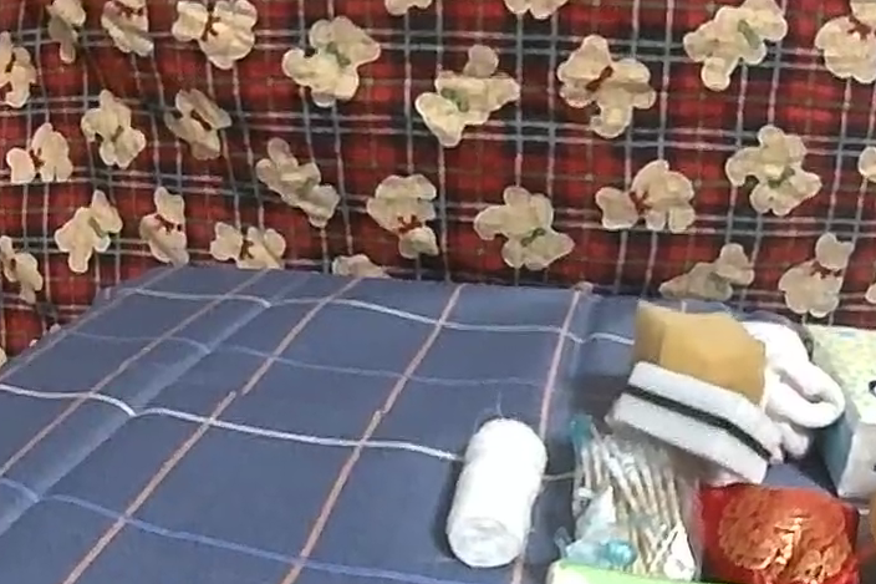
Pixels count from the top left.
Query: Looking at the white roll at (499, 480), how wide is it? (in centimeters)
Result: Maybe 3.3 centimeters.
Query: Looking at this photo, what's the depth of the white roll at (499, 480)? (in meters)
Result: 0.316 meters.
